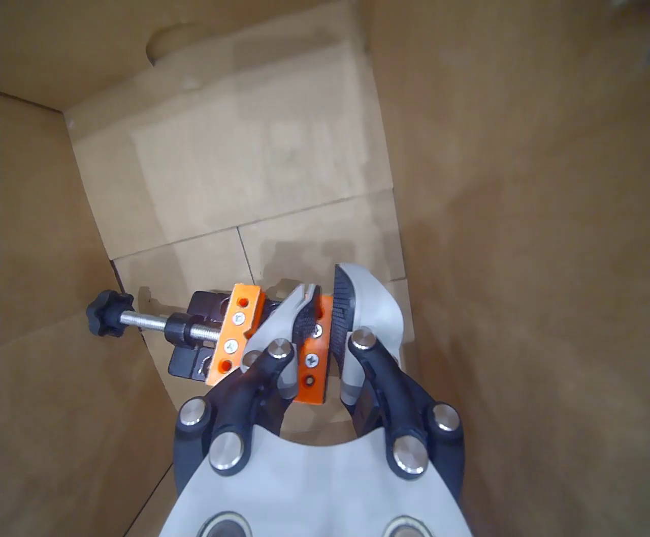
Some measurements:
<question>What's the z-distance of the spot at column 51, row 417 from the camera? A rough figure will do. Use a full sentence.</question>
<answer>Along the camera's viewing axis, the spot at column 51, row 417 is 0.14 m out.</answer>
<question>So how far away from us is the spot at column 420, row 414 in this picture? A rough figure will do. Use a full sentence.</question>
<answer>As far as I can tell, the spot at column 420, row 414 is 0.07 m from the camera.</answer>
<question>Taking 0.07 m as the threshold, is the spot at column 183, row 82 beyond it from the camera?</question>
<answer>Yes</answer>
